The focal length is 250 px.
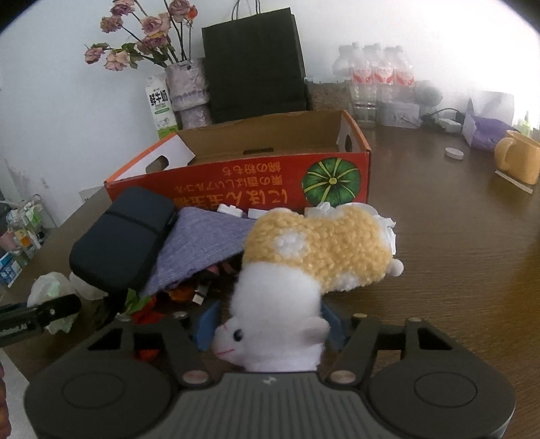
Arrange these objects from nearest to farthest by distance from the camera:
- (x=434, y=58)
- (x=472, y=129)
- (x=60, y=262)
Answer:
1. (x=60, y=262)
2. (x=472, y=129)
3. (x=434, y=58)

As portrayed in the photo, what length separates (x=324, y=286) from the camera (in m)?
0.15

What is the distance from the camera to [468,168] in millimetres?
325

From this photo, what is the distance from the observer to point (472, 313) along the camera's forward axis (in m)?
0.15

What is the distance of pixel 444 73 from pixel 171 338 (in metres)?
0.87

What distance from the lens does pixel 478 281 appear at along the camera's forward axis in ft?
0.54

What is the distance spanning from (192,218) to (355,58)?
2.110 ft

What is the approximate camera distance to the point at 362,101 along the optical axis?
0.54 meters

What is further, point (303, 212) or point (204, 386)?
point (303, 212)

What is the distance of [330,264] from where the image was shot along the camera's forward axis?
151mm

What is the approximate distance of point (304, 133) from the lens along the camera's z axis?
42.3 centimetres

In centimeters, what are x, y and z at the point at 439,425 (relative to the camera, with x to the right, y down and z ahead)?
(3.5, 3.8, 3.2)

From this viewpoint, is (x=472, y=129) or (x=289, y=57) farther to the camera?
(x=289, y=57)

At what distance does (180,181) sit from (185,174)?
0.01 metres

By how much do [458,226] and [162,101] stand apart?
81.0 cm

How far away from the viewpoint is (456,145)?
415 millimetres

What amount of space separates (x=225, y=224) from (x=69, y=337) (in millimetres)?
206

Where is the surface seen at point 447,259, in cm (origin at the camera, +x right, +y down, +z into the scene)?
(16.5, 1.5, 19.3)

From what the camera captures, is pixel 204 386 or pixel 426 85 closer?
pixel 204 386

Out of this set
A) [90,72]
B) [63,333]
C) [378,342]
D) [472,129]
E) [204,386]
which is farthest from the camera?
[90,72]

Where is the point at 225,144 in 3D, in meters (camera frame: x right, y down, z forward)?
(-0.089, -0.195, 0.461)

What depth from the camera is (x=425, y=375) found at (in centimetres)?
5.0

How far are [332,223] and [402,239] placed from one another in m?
0.11
